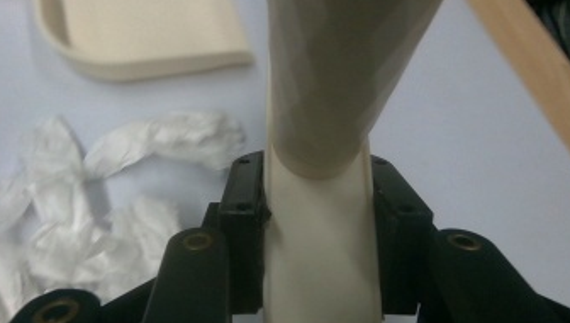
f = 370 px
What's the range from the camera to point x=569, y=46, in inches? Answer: 55.8in.
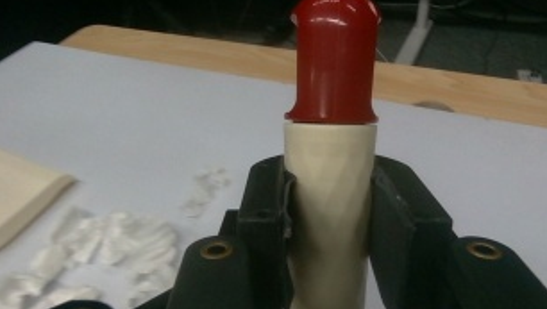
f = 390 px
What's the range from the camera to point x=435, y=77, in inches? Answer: 16.8in.
